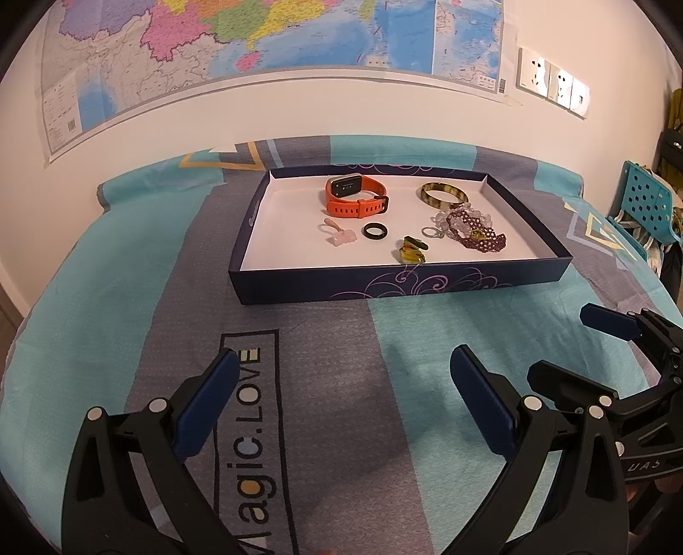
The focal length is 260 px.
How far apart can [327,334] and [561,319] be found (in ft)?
0.647

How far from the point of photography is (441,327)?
167 mm

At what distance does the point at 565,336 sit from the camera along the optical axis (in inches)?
6.02

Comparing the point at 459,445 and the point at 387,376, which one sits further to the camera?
the point at 387,376

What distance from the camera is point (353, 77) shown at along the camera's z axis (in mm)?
303

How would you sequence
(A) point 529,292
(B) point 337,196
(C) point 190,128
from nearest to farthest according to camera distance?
(A) point 529,292 < (B) point 337,196 < (C) point 190,128

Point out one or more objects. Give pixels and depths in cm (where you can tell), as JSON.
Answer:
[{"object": "teal perforated basket", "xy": [645, 205]}, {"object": "black ring", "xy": [375, 232]}, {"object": "shallow dark blue box", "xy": [401, 284], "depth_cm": 17.6}, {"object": "orange smartwatch", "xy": [357, 201]}, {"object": "purple beaded bracelet", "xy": [476, 233]}, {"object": "yellow-green ring", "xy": [411, 252]}]

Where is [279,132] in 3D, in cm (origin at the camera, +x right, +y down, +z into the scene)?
(-9.7, -21.5, 34.7)

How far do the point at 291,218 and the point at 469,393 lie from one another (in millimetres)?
222

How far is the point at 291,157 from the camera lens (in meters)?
0.355

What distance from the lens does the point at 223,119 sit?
0.316 meters

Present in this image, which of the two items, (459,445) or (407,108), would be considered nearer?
(459,445)

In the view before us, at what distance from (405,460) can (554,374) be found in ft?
0.278

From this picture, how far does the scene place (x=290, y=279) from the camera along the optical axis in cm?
16.3

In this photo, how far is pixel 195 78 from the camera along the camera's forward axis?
0.851ft

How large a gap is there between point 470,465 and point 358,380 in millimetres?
82

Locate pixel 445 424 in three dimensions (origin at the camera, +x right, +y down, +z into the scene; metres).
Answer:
(0.055, 0.081, 0.119)

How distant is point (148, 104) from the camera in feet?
0.861
